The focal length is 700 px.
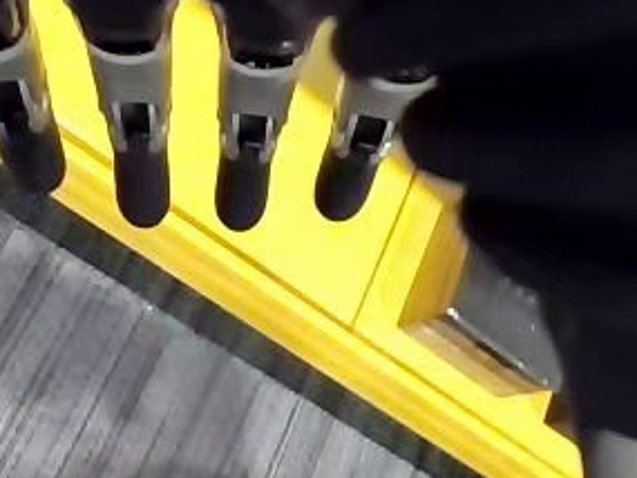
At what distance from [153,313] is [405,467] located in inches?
12.98

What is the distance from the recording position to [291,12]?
0.253 ft

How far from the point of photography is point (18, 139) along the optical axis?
0.148 meters

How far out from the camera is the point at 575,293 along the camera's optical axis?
0.220 ft

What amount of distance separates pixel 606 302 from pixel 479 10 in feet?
0.088

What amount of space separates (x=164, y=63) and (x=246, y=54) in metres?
0.022

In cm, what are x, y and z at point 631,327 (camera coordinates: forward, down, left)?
(6.7, 0.8, -2.7)

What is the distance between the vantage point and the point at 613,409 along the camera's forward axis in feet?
0.238

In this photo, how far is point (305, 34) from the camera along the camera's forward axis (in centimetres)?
11.8

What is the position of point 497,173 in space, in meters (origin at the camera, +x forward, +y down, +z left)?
(0.067, -0.005, -0.015)

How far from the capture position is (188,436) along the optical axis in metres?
0.645

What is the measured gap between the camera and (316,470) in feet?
2.300

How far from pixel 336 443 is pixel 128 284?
0.908 ft

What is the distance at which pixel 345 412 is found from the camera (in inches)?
29.39

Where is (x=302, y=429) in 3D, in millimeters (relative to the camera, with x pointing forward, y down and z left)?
(716, 198, 14)

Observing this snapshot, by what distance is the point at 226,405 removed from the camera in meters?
0.675
